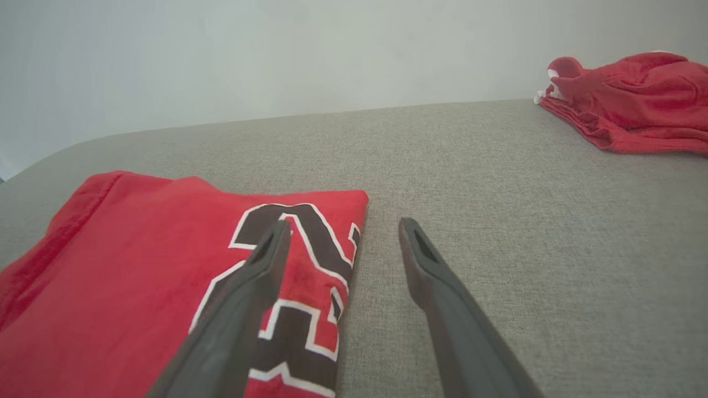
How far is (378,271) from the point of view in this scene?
0.534 feet

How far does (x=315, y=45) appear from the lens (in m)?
0.500

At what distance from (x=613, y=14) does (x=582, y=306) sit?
531 millimetres

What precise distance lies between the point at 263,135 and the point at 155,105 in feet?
1.544

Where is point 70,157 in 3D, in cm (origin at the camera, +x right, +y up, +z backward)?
(-44.1, 6.4, -40.4)

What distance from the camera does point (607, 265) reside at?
5.77 inches

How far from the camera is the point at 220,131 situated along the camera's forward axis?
14.99 inches

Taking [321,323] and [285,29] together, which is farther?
[285,29]

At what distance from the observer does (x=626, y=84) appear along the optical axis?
0.212 metres

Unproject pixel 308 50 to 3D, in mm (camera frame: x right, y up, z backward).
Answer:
(-84, 279, -508)

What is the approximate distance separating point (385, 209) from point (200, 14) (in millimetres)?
550

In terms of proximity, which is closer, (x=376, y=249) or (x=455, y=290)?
(x=455, y=290)

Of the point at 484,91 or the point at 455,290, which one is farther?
the point at 484,91

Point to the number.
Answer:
[322,240]

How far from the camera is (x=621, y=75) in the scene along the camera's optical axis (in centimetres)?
21.4

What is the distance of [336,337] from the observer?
118mm

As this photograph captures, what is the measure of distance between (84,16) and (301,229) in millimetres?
749

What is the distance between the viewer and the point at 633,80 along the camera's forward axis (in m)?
0.212
